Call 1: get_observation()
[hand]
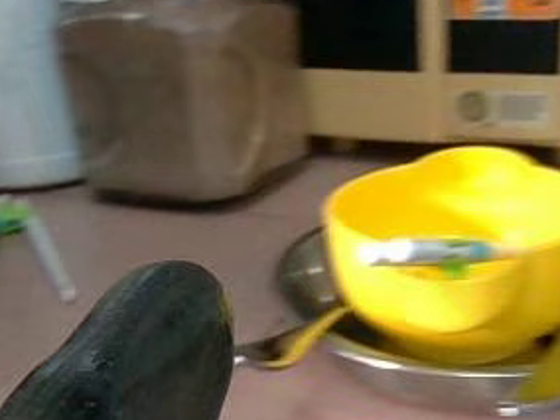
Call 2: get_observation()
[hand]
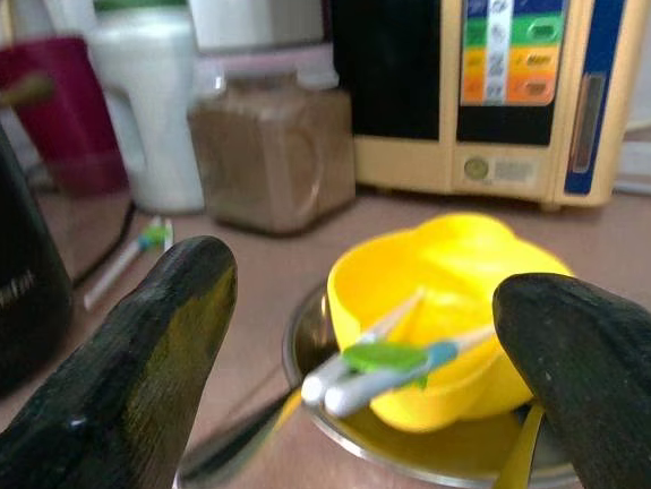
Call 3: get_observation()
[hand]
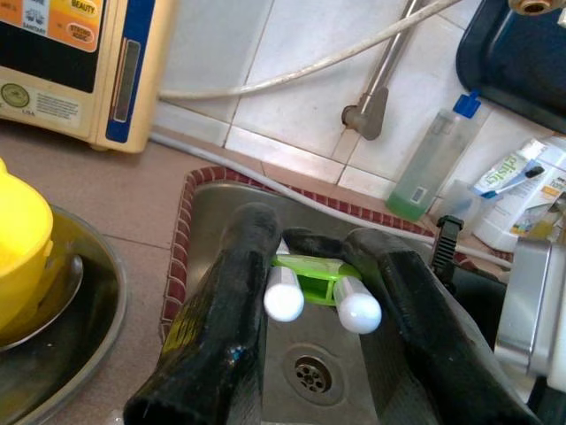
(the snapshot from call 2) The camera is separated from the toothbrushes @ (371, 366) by 13 centimeters.
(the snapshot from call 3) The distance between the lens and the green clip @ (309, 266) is 9 centimeters.
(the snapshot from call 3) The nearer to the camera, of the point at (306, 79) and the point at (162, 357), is the point at (162, 357).
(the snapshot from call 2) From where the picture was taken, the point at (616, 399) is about 6 centimeters away.
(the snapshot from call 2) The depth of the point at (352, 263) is 23 centimeters.
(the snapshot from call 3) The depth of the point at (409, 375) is 6 centimeters.
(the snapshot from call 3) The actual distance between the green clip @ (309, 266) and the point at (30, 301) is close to 14 centimeters.
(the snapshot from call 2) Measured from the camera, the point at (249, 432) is 15 centimeters away.
